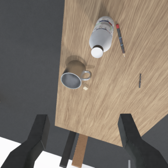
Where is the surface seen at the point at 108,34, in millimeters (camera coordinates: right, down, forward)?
(67, -134, 371)

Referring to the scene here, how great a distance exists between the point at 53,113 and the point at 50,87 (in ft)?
2.353

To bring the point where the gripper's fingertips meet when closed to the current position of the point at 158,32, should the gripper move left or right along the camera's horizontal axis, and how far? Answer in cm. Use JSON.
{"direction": "right", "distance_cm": 24.5}

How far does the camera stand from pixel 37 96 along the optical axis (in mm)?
2376

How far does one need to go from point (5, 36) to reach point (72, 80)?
1.495 meters

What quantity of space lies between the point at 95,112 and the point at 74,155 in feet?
5.120

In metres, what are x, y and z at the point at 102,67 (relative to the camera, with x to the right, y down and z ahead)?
(0.079, -0.072, 0.598)

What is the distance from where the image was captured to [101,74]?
62.4 centimetres

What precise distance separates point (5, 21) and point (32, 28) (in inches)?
13.02

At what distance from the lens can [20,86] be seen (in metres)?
2.280

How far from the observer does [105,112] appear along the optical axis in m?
0.811

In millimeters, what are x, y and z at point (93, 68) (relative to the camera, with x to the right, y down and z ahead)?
(44, -67, 613)

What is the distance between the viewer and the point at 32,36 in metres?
1.586

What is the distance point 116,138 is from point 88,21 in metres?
0.821

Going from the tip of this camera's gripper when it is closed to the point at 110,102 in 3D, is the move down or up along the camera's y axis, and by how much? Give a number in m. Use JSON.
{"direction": "down", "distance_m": 0.063}

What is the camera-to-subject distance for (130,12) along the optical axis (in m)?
0.435

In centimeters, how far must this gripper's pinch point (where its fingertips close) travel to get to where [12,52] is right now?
199.1

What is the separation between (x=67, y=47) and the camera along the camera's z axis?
1.866ft

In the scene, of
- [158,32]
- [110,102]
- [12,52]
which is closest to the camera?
[158,32]

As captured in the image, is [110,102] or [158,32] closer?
[158,32]

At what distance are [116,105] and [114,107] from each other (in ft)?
0.080

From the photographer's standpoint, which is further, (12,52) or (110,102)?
(12,52)

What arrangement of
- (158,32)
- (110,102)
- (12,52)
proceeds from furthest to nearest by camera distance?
(12,52) > (110,102) > (158,32)

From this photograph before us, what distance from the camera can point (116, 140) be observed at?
3.307 feet

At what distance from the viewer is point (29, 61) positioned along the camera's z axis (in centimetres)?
186.3

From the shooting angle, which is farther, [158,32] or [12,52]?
[12,52]
